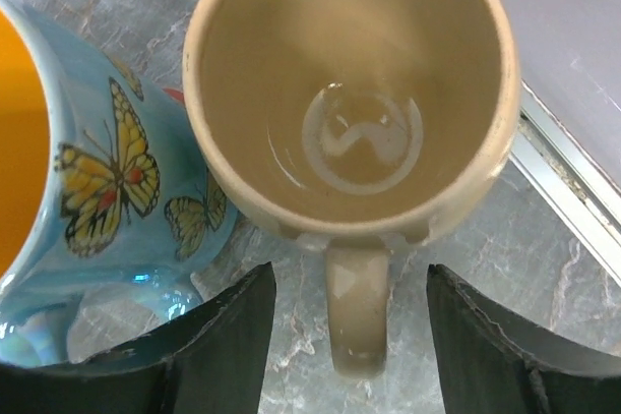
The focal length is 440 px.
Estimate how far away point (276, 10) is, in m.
0.132
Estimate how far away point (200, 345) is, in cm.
8.1
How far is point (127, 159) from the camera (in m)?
0.111
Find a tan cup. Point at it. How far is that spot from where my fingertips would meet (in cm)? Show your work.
Where the fingertips would meet: pixel (349, 272), depth: about 15.0 cm
Tan cup: pixel (352, 78), depth: about 16.8 cm
Forward = object depth - fingertip depth = 16.8 - 15.0 = 1.8 cm
Right of the fingertips: about 0.1 cm
Down from the fingertips: about -7.2 cm
Total distance = sqrt(forward^2 + right^2 + down^2) = sqrt(1.8^2 + 0.1^2 + (-7.2)^2) = 7.4 cm
